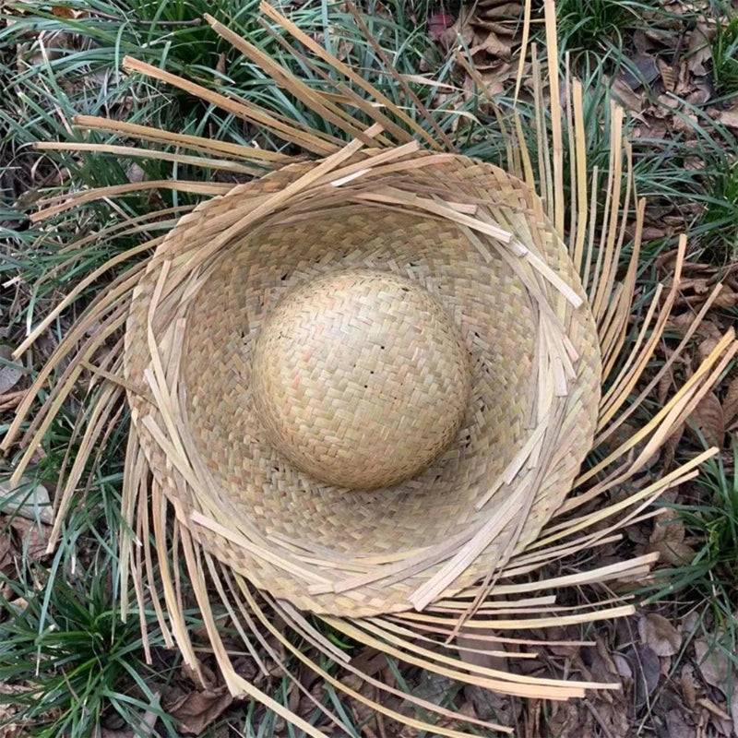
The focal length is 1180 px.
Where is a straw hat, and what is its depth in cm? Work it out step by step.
Pixel: (364, 377)
Endpoints: (147, 451), (586, 303)
Size in pixels = sqrt((586 - 147)**2 + (451 - 303)**2) = 463 px
Real size ~ 38.8 cm
Distance from the camera = focal length * real size / size in pixels = 1180 * 38.8 / 463 = 98.9 cm
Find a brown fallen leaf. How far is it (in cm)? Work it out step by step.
Pixel: (199, 708)
Endpoints: (174, 719), (232, 696)
Size in pixels = sqrt((232 - 174)**2 + (719 - 696)**2) = 62 px
Real size ~ 5.4 cm
Distance from the camera = focal length * real size / size in pixels = 1180 * 5.4 / 62 = 102.8 cm
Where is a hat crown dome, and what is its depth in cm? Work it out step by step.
Pixel: (361, 377)
Endpoints: (303, 285), (416, 471)
Size in pixels = sqrt((416 - 303)**2 + (471 - 285)**2) = 218 px
Real size ~ 17.9 cm
Distance from the camera = focal length * real size / size in pixels = 1180 * 17.9 / 218 = 96.9 cm
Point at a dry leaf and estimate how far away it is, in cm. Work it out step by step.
Pixel: (644, 672)
Endpoints: (642, 645), (646, 703)
Size in pixels = sqrt((646 - 642)**2 + (703 - 645)**2) = 58 px
Real size ~ 5.2 cm
Distance from the camera = focal length * real size / size in pixels = 1180 * 5.2 / 58 = 105.8 cm
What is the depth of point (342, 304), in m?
0.974
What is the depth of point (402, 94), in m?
1.083
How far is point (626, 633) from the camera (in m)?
1.058
